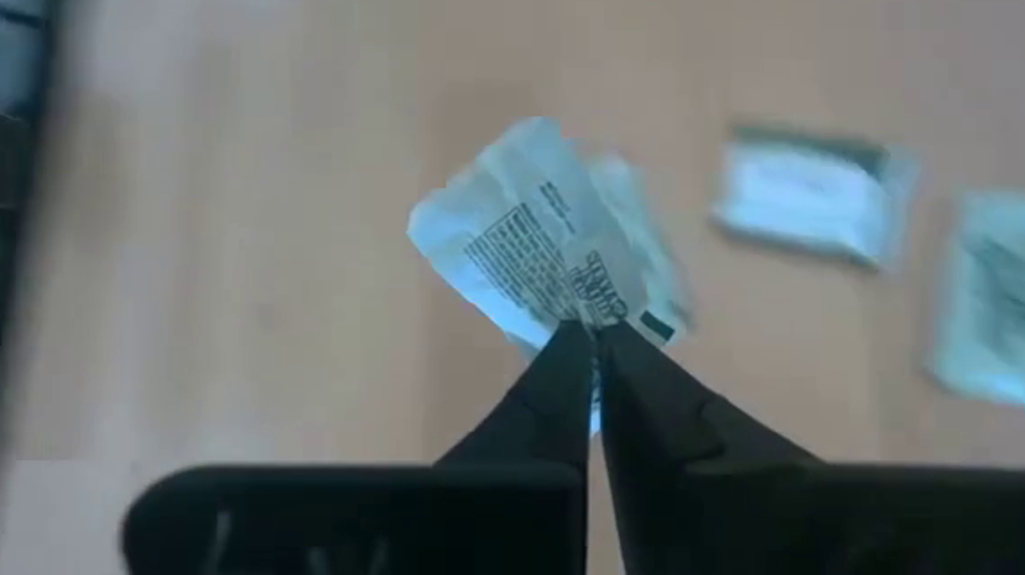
Input: I'm curious how long the Truvia packet located at (816, 188) is. Roughly is fine.
Output: ~56 millimeters
Input: I'd like the distance from the camera to the Truvia packet located at (816, 188). Roughly is fine.
Output: ~184 millimeters
Input: Find the real distance, not the image one, between the Truvia packet located at (816, 188) and the green packet located at (1004, 359). Roughly is fine.
Output: ~70 millimeters
